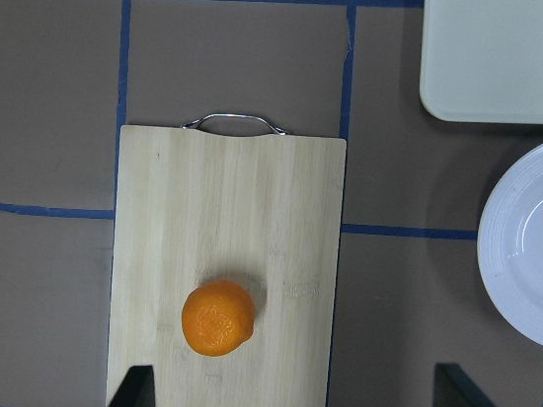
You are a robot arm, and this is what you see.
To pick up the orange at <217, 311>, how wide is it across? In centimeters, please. About 7.3 centimeters.
